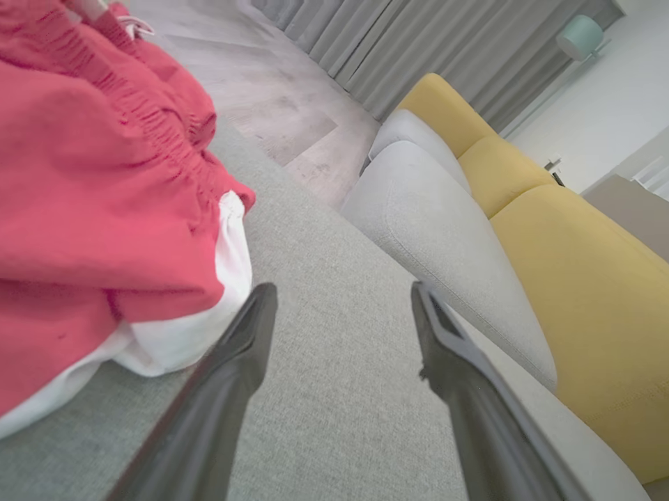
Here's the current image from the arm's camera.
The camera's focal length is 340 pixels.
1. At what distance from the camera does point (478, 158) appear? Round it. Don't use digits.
two hundred thirty centimetres
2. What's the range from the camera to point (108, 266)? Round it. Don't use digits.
twelve centimetres
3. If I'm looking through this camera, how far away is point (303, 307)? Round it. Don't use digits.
twenty-five centimetres
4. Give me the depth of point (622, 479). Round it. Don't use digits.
forty-six centimetres
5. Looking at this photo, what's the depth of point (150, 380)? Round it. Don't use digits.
fifteen centimetres
